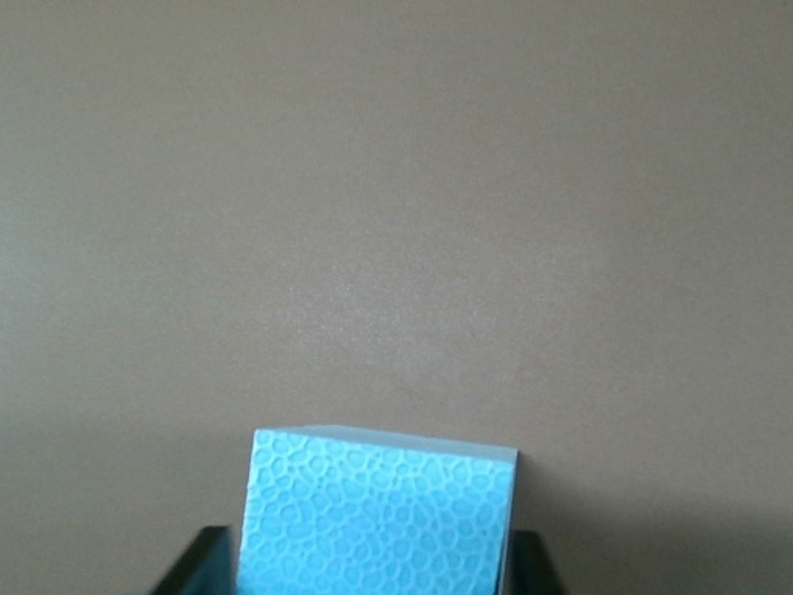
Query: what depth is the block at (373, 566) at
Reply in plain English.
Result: The camera is 13.4 cm from the block at (373, 566).
